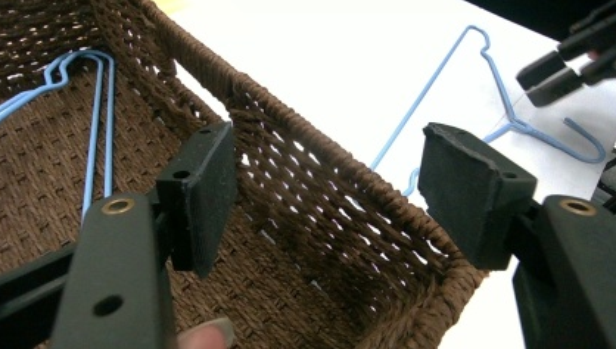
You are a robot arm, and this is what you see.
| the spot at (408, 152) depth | 313 mm |
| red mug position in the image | not visible |
